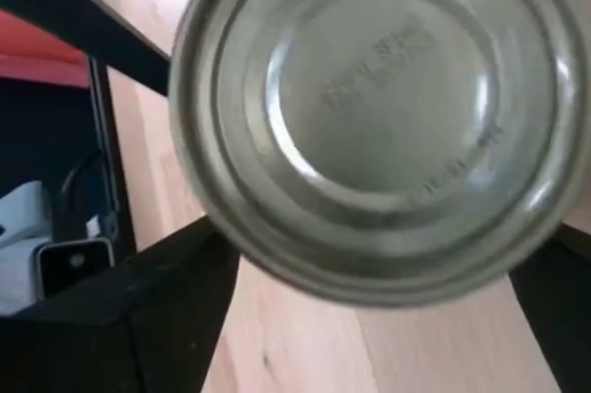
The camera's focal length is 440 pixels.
Q: Is the can @ (385, 74) within a radius of 3.6 cm around the gripper fingertips? (yes/no)
A: No.
